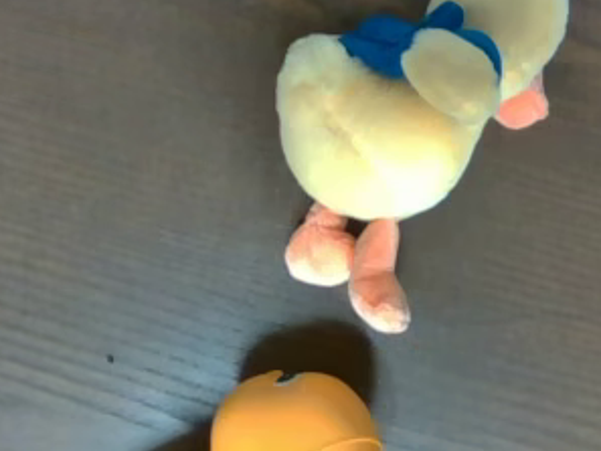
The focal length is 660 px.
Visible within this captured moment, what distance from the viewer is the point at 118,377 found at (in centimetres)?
27.2

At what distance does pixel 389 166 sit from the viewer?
0.208 meters

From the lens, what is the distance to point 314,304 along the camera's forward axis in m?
0.270

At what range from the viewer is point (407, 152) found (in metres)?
0.206

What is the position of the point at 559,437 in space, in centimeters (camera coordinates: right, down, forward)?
(11.1, 9.1, 26.7)

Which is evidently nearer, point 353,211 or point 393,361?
point 353,211

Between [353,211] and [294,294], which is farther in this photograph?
[294,294]

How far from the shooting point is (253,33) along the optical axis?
27.3 cm

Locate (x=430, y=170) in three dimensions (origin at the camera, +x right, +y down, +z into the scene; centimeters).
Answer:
(4.2, -1.7, 20.9)

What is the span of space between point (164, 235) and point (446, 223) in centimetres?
11.5

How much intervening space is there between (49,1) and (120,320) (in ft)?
0.428

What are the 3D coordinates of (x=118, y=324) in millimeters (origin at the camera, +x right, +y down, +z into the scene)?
(-73, 41, 272)

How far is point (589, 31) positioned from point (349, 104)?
13.1 centimetres

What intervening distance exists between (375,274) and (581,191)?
0.103m

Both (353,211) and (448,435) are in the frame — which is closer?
(353,211)

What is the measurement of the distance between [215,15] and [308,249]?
0.336 ft

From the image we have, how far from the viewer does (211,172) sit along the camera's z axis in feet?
0.894

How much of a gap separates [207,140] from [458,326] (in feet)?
0.421

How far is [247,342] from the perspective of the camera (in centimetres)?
27.1

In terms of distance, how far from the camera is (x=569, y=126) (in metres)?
0.269

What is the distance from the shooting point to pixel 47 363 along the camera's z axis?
0.273 meters
